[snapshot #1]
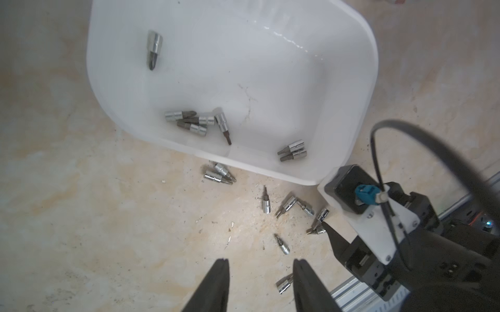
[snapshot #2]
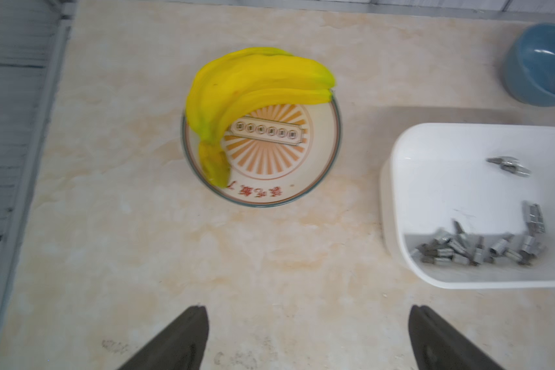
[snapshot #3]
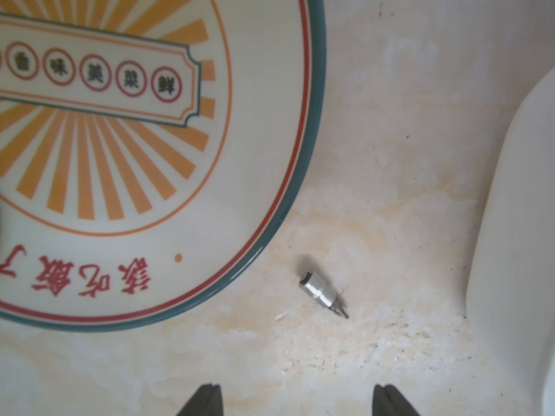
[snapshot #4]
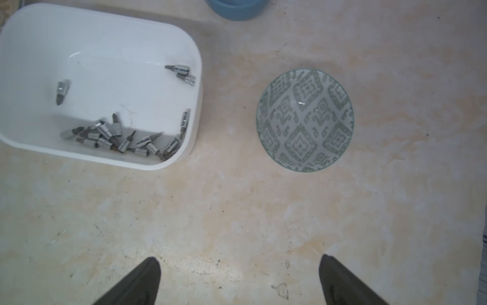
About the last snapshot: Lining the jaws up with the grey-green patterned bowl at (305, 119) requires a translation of 9 centimetres right and 3 centimetres up.
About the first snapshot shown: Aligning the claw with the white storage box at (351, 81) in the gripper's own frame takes 11 centimetres right and 7 centimetres up.
